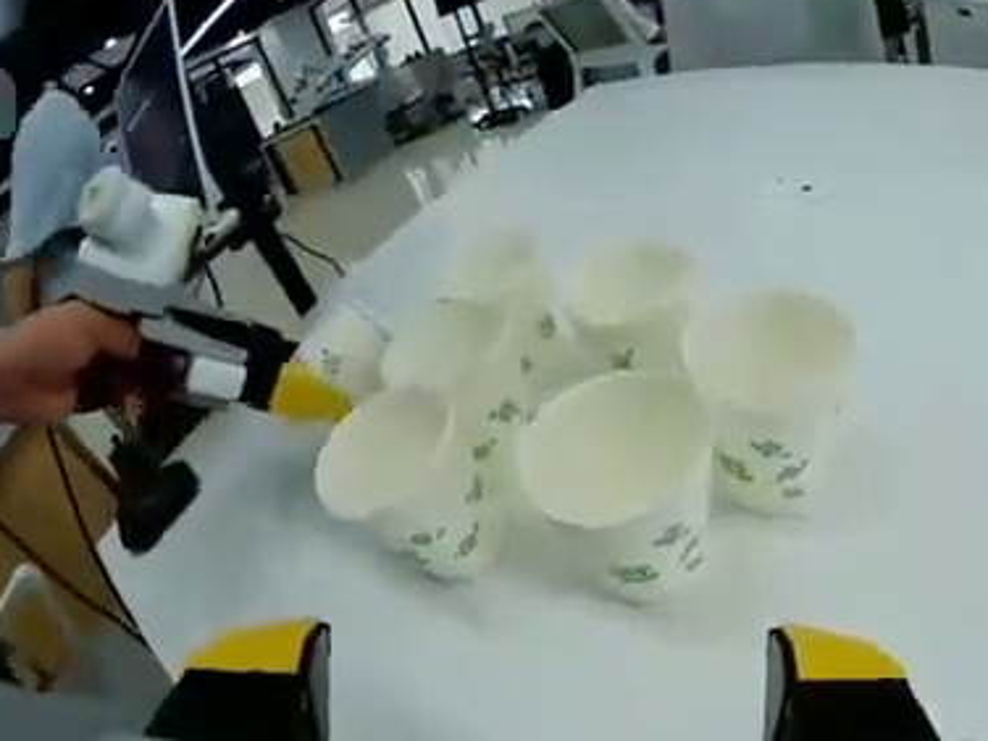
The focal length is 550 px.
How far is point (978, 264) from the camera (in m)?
0.309
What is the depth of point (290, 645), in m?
0.087
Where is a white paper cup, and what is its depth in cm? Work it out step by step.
Pixel: (613, 458)
Edge pixels: (524, 487), (708, 487)
Span in pixels = 708 - 524 = 184 px
Physical span ~ 6.6 cm
Distance = focal length * physical span / span in pixels = 550 * 6.6 / 184 = 19.7 cm
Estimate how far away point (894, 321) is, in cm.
30.0
